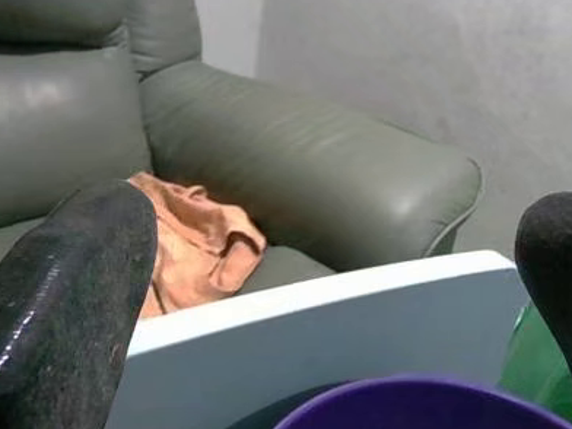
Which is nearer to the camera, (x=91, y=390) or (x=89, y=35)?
(x=91, y=390)

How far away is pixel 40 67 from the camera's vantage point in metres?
0.885

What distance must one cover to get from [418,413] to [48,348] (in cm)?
41.3

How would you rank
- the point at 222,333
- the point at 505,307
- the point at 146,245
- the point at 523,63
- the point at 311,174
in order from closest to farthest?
the point at 146,245
the point at 222,333
the point at 505,307
the point at 311,174
the point at 523,63

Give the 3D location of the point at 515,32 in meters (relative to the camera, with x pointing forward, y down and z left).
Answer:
(1.044, -0.330, -0.419)

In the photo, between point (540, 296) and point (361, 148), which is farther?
point (361, 148)

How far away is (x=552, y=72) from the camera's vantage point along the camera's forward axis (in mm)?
1012

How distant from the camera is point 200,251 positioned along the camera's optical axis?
0.804m

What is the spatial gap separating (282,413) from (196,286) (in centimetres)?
35.1

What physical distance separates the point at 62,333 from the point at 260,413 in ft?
1.243

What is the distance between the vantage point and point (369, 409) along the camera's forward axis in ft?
1.403

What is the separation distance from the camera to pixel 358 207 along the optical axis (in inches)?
31.58

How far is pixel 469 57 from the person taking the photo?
44.31 inches

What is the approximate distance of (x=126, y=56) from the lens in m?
0.983

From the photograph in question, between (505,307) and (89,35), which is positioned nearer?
(505,307)

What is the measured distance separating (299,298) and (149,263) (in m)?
0.315

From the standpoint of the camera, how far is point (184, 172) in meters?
0.947

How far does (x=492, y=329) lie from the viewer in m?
0.519

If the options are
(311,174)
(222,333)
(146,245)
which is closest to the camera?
(146,245)

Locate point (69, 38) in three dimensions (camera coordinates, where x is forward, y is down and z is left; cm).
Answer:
(90.9, -27.4, 33.7)

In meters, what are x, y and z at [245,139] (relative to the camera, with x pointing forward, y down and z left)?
(0.895, -0.114, 0.060)

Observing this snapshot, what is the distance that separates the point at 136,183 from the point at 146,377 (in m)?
0.575

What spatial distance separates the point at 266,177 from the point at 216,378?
499 mm
